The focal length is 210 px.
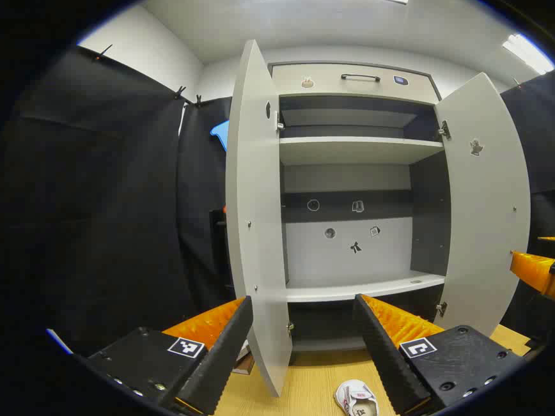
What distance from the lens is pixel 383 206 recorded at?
0.659 metres

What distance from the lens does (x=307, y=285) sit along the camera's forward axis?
1.923 feet

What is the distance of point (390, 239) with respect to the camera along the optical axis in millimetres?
651

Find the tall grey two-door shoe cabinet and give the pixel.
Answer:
(349, 188)

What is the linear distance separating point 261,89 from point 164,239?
30.08 inches

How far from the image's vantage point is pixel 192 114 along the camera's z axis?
0.899m

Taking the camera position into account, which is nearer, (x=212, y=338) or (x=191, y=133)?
(x=212, y=338)

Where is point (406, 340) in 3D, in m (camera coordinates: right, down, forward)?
(0.060, 0.075, 0.065)

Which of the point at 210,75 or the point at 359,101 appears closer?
the point at 359,101

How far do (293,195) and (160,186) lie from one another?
0.566 metres

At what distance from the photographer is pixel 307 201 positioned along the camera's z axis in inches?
27.28

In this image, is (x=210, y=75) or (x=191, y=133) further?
(x=210, y=75)

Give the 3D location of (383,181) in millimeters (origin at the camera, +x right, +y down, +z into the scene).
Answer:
(380, -113, 663)

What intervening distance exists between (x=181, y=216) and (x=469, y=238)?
106.3 centimetres

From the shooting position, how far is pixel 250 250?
0.259m

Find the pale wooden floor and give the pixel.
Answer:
[311,386]

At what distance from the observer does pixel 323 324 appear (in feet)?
1.850

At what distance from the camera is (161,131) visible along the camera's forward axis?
0.739m

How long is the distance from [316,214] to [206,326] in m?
0.620
